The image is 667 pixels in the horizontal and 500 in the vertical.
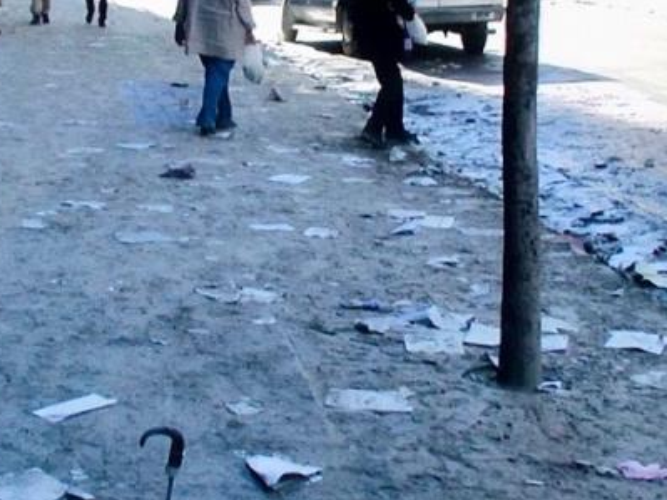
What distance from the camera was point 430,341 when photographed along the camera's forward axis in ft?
21.4

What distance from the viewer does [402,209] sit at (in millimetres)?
9642

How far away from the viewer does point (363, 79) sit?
18644 mm

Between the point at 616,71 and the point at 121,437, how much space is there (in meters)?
15.9

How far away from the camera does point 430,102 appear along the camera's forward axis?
16.2m

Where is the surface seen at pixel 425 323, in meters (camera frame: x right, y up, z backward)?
(0.38, -0.31, -6.82)

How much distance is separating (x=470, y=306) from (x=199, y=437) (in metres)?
2.25

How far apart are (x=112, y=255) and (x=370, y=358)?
2.13 meters

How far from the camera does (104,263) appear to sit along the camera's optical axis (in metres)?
7.74

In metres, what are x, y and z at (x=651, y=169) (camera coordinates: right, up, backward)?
(2.27, 0.58, -11.83)

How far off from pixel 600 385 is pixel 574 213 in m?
4.05

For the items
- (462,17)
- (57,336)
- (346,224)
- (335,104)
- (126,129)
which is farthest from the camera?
(462,17)

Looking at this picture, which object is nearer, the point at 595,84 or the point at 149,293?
the point at 149,293

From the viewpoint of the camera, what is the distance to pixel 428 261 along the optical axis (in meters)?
8.12

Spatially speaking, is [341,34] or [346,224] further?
[341,34]

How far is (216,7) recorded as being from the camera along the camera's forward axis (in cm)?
1269

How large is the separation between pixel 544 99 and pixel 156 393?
11.7 meters

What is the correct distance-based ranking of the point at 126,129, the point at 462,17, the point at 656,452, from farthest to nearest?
the point at 462,17 > the point at 126,129 > the point at 656,452

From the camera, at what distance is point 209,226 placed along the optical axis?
8.84m

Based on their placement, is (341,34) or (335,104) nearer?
(335,104)

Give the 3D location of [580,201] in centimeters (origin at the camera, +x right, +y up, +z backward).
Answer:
(156, 31, -1042)

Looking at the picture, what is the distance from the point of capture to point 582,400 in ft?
19.0

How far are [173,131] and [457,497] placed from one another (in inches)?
336
